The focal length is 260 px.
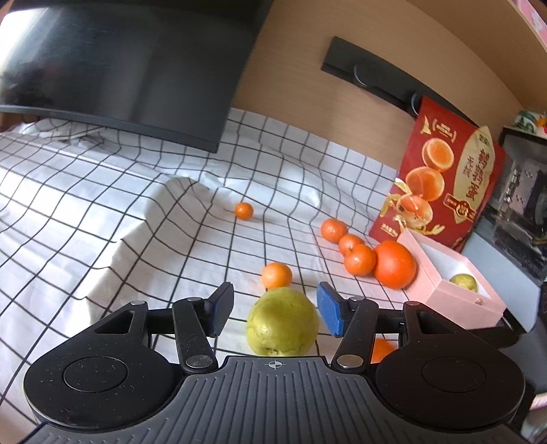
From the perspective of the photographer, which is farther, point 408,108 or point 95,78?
point 408,108

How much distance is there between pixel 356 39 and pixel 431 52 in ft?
0.68

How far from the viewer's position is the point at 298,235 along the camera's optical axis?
1.441 feet

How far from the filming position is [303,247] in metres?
0.41

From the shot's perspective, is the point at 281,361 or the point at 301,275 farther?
the point at 301,275

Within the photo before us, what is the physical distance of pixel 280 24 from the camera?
0.41 metres

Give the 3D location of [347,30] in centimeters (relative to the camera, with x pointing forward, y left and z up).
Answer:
(41.5, -15.7, 41.8)

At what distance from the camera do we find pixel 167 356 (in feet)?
0.54

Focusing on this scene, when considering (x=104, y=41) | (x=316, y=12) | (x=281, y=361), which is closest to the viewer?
(x=281, y=361)

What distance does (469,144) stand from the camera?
43.2cm

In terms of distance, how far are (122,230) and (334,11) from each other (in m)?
0.57

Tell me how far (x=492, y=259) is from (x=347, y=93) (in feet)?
1.71

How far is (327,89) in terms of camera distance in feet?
1.58

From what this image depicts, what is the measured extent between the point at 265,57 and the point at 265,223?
34.2cm

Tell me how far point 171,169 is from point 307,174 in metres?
0.26

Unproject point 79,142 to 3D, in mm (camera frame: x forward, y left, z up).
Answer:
(388, 394, 168)

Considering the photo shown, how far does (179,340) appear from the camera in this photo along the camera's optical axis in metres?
0.07

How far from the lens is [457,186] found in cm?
45.7

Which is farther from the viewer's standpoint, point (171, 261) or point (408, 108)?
point (408, 108)

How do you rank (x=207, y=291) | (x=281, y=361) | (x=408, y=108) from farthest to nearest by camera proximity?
(x=408, y=108) > (x=207, y=291) > (x=281, y=361)

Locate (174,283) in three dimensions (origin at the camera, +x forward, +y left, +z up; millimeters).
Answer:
(239, 100, -59)

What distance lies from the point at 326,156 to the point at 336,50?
239 mm

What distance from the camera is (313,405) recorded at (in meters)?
0.04
